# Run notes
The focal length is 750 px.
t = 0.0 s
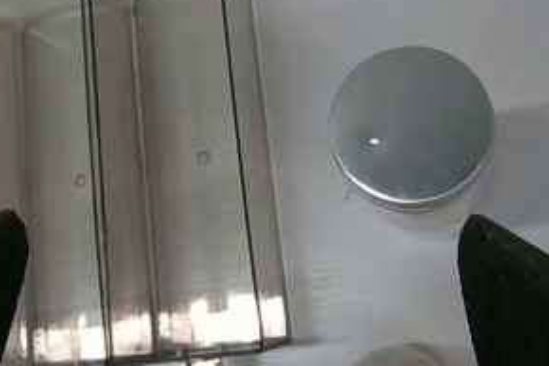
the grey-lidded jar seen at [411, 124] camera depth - 26 centimeters
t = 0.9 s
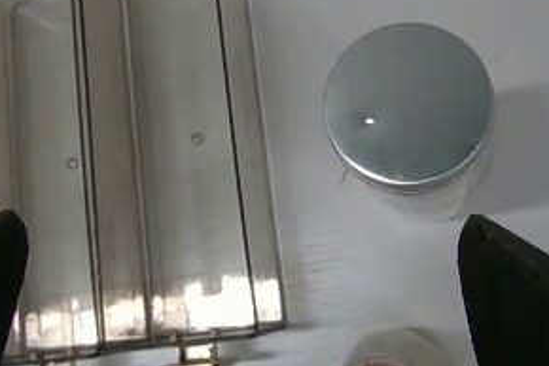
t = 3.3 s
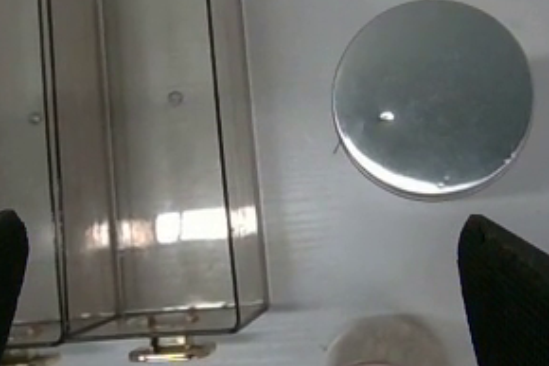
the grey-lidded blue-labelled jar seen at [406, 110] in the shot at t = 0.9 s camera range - 25 centimeters
